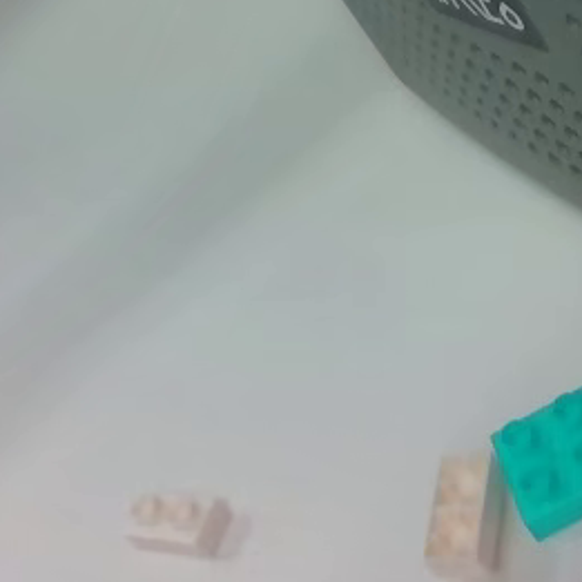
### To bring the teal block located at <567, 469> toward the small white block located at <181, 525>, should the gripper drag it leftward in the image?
yes

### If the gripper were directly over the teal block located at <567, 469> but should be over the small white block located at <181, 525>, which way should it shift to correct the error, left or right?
left

